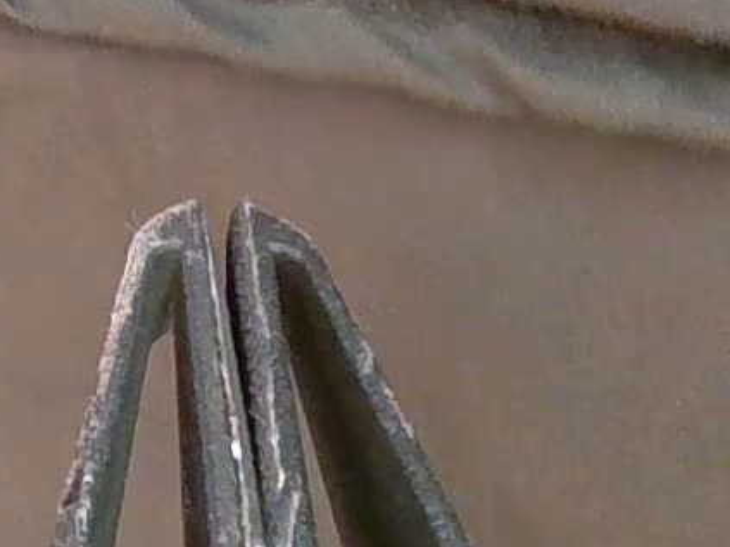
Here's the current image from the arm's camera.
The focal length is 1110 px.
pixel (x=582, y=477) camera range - 7.4 inches.
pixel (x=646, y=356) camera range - 7.3 inches.
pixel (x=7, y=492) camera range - 8.0 inches.
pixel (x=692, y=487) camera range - 7.3 inches.
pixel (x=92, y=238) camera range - 7.6 inches.
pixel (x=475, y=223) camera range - 7.3 inches.
